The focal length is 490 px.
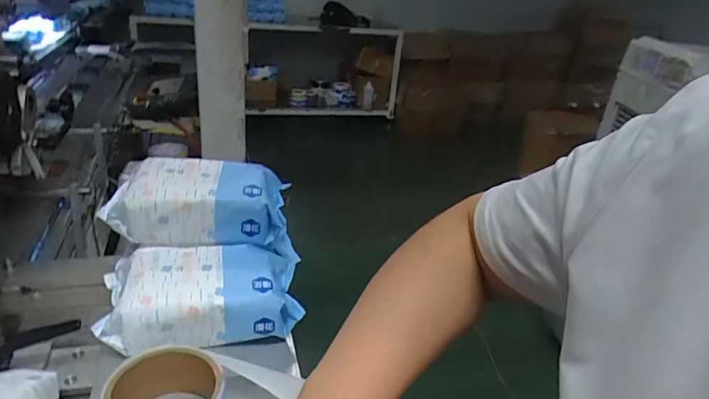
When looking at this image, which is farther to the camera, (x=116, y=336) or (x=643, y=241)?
(x=116, y=336)

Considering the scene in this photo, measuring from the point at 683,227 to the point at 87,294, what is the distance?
62.0cm

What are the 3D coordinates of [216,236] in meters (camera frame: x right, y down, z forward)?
(-0.146, 0.039, 0.519)

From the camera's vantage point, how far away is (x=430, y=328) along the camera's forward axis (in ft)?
1.145

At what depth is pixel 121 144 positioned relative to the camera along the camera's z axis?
112.3 centimetres

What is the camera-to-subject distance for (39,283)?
592mm

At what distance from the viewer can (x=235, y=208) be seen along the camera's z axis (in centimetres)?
51.1

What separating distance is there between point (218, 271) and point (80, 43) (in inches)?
74.64

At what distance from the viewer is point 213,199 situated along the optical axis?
1.660 ft

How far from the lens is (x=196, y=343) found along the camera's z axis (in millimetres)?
471

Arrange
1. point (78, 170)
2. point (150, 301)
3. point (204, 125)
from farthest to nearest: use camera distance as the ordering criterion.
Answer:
point (204, 125)
point (78, 170)
point (150, 301)

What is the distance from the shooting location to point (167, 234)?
20.00 inches

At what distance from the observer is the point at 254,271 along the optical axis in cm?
49.8

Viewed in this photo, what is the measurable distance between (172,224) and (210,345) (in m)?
0.130

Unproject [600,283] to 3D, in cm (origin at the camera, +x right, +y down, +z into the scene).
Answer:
(12.6, 4.3, 25.0)

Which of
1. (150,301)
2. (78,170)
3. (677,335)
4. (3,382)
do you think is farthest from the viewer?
(78,170)

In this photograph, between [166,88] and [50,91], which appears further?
[50,91]

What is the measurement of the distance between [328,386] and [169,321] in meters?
0.199

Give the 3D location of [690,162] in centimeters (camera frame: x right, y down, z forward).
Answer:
(15.8, -1.7, 23.0)

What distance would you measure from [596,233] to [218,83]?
939 mm

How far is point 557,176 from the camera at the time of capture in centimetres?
30.9

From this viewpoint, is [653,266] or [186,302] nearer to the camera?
[653,266]

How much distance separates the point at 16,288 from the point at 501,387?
4.667 feet
